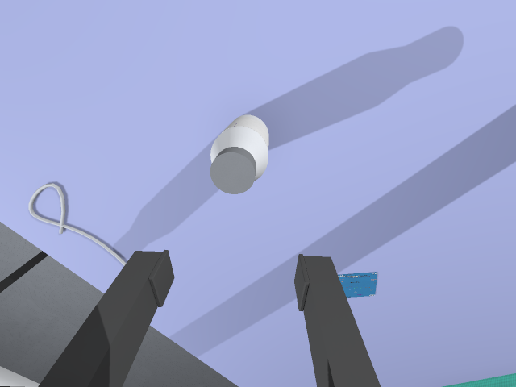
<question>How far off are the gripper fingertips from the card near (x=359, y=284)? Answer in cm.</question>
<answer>30.3 cm.</answer>
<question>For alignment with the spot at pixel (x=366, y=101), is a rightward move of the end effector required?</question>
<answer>Yep.</answer>
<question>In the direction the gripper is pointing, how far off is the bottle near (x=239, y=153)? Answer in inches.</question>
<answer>2.2 in.</answer>
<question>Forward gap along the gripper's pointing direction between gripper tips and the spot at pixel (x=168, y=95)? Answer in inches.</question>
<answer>6.5 in.</answer>
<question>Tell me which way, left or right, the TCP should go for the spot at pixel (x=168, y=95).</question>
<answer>Left.</answer>
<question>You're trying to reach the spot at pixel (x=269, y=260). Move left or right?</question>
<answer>Right.</answer>
